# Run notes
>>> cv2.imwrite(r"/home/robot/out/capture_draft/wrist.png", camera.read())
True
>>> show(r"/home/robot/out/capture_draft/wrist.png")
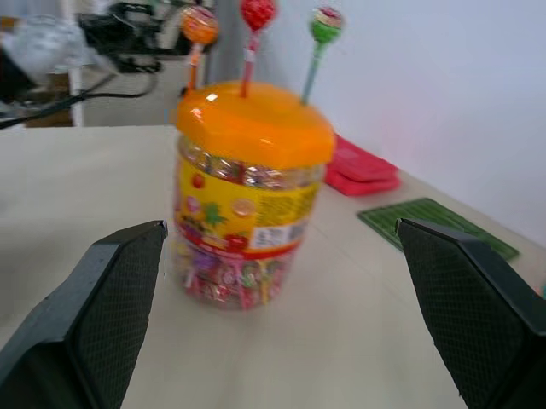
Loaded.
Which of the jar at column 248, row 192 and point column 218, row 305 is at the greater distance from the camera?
Point column 218, row 305
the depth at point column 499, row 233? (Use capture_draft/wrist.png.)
Roughly 24.0 inches
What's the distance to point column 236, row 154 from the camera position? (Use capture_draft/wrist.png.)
Roughly 10.3 inches
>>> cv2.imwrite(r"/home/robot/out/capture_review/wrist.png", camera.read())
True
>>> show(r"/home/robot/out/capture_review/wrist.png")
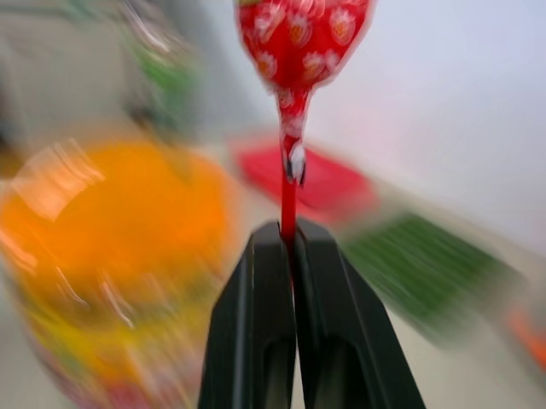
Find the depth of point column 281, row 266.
Roughly 2.7 inches
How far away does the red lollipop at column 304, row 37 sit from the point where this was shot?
Roughly 2.9 inches
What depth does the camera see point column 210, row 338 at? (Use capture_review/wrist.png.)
Roughly 2.4 inches
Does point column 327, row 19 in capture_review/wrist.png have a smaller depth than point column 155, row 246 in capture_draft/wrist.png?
Yes
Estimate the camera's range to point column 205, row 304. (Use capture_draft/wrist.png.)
Roughly 13.6 inches
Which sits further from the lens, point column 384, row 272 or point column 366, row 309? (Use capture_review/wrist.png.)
Point column 384, row 272
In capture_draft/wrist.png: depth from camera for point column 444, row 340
Roughly 3.0 inches
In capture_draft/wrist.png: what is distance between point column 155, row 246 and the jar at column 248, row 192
Roughly 7.2 inches
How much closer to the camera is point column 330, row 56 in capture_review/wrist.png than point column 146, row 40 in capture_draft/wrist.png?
11.8 inches
